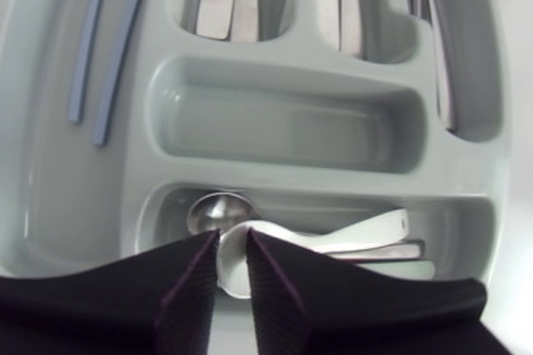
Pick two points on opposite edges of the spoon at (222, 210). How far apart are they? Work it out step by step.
Real size ≈ 2.8 cm
Edge pixels: (187, 225), (246, 200)
Apparent size = √((246 − 187)² + (225 − 200)²) = 64 px
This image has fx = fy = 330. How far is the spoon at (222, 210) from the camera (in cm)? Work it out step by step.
Distance from the camera = focal length × real size ÷ apparent size = 330 × 2.8 ÷ 64 = 14.4 cm
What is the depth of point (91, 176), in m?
0.164
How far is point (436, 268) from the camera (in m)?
0.166
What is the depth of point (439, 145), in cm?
13.8
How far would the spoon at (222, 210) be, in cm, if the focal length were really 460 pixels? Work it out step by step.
Distance from the camera = focal length × real size ÷ apparent size = 460 × 2.8 ÷ 64 = 20.1 cm
